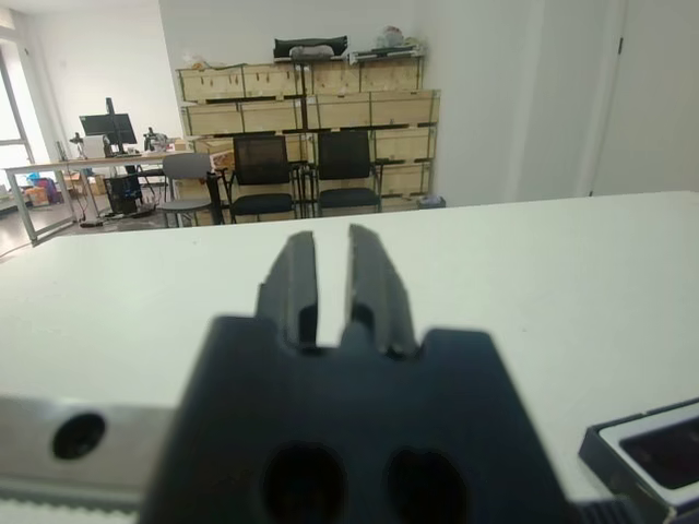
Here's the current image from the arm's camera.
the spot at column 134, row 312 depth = 35.1 cm
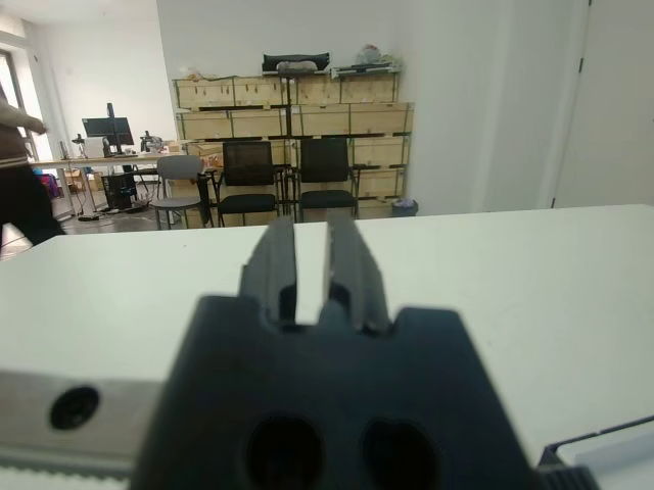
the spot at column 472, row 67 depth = 212.0 cm
